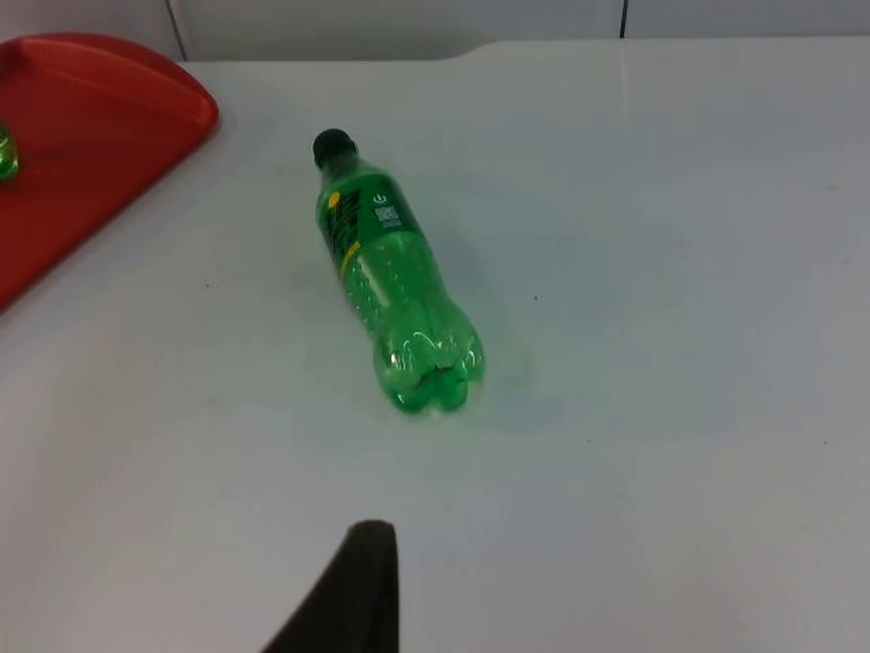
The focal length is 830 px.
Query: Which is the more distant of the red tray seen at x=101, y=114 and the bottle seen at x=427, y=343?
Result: the red tray
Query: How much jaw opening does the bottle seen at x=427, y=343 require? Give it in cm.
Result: roughly 6 cm
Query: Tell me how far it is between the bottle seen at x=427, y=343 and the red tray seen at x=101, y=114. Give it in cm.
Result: roughly 40 cm
